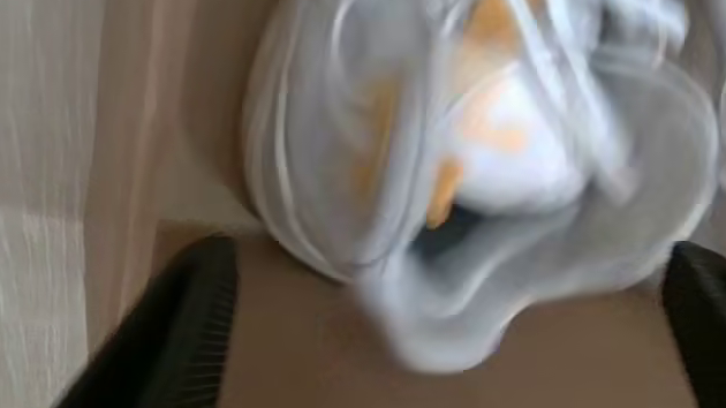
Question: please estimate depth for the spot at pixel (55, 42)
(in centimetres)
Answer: The range from the camera to the spot at pixel (55, 42) is 26.7 centimetres.

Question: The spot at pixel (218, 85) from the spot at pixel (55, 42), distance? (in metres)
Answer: A straight line from the spot at pixel (218, 85) to the spot at pixel (55, 42) would be 0.055 metres long.

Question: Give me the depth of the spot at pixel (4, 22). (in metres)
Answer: From the viewpoint of this photo, the spot at pixel (4, 22) is 0.260 metres away.

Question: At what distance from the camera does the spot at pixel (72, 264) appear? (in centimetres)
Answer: The camera is separated from the spot at pixel (72, 264) by 30.1 centimetres.

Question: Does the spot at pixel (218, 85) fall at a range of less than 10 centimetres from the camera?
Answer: No.

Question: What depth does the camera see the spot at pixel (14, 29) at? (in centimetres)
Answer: In camera coordinates, the spot at pixel (14, 29) has a depth of 26.2 centimetres.

